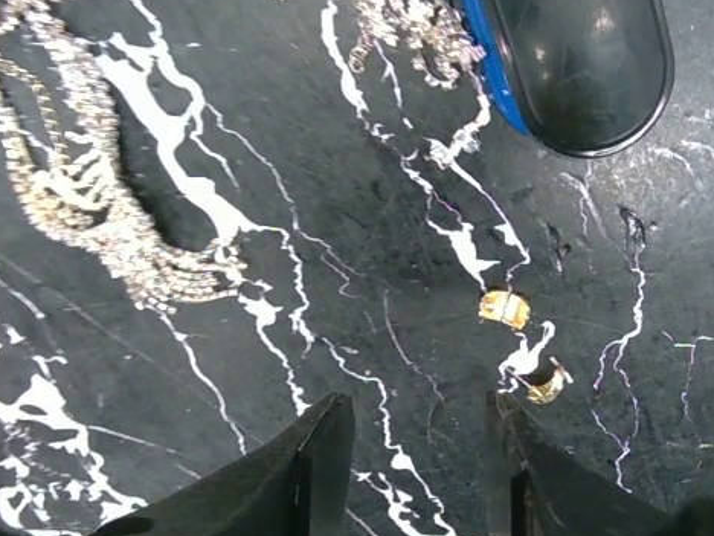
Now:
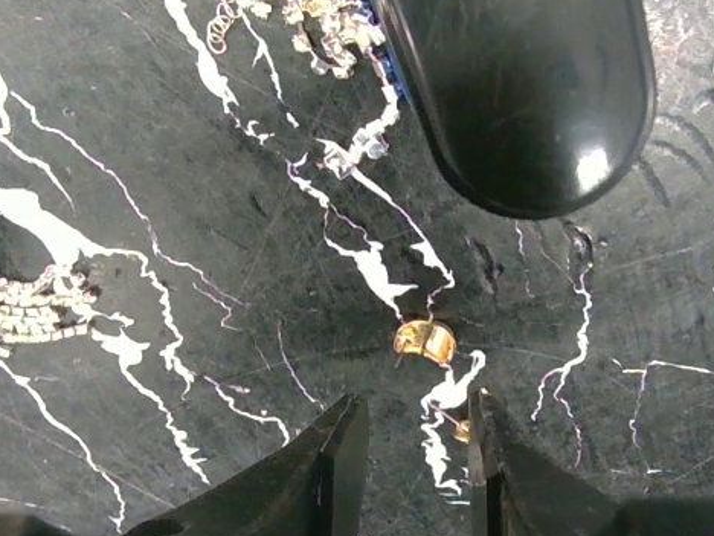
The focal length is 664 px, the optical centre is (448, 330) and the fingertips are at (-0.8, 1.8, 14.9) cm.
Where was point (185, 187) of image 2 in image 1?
[323, 176]
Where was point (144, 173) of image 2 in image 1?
[293, 165]
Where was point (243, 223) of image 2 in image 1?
[364, 206]
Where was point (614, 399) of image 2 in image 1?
[667, 371]
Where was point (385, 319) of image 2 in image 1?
[472, 290]
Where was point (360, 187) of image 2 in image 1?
[457, 177]
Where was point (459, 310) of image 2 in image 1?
[534, 284]
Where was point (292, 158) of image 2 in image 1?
[405, 153]
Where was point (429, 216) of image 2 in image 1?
[511, 201]
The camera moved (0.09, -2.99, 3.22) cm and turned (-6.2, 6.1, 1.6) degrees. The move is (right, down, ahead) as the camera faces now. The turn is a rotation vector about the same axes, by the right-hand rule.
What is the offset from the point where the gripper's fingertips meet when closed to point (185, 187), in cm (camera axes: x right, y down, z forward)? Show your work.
In image 1: (323, 176)
Lens distortion: small
Without the rotation = (323, 176) rotated by (6.2, -6.1, -1.6) degrees = (237, 97)
Shift in y = 97 − 187 = -90 px
Pixels from centre = 97 − 330 = -233 px
Depth = (focal length × move down − pixels from centre × move ahead) ÷ shift = (664 × (-2.99) − (-233) × 3.22) ÷ (-90) = (-1985.36 − (-750.26)) ÷ (-90) = -1235.1 ÷ (-90) = 13.7 cm
Right of the camera = (x − centre x) × depth ÷ focal length = (185 − 448) × 13.7 ÷ 664 = -5.4 cm
Down from the camera = (y − centre y) × depth ÷ focal length = (187 − 330) × 13.7 ÷ 664 = -3.0 cm
From the fingertips = (right, down, depth) − fingertips = (-5.4, -3.0, 13.7) − (-0.8, 1.8, 14.9) = (-4.6, -4.8, -1.2) cm
Would the fingertips close on that exact spot? no
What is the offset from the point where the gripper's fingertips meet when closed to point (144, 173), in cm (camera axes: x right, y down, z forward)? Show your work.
In image 1: (293, 165)
Lens distortion: small
Without the rotation = (293, 165) rotated by (6.2, -6.1, -1.6) degrees = (203, 85)
Shift in y = 85 − 173 = -88 px
Pixels from centre = 85 − 330 = -245 px
Depth = (focal length × move down − pixels from centre × move ahead) ÷ shift = (664 × (-2.99) − (-245) × 3.22) ÷ (-88) = (-1985.36 − (-788.9)) ÷ (-88) = -1196.46 ÷ (-88) = 13.6 cm
Right of the camera = (x − centre x) × depth ÷ focal length = (144 − 448) × 13.6 ÷ 664 = -6.2 cm
Down from the camera = (y − centre y) × depth ÷ focal length = (173 − 330) × 13.6 ÷ 664 = -3.2 cm
From the fingertips = (right, down, depth) − fingertips = (-6.2, -3.2, 13.6) − (-0.8, 1.8, 14.9) = (-5.4, -5.0, -1.3) cm
Would the fingertips close on that exact spot? no
